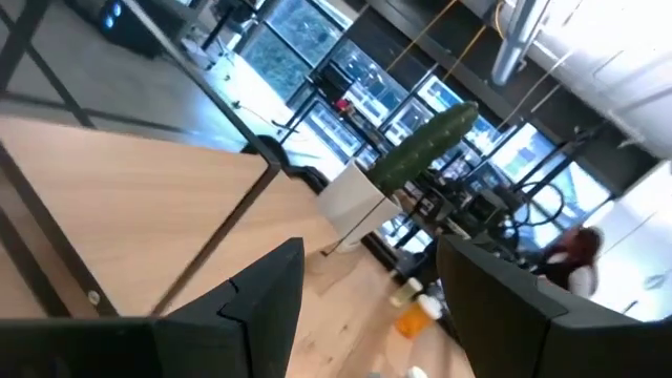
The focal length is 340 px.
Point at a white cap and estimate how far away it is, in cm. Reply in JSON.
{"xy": [427, 302], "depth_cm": 55.6}
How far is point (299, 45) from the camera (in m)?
4.404
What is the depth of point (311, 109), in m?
4.390
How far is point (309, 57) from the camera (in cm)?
439.8
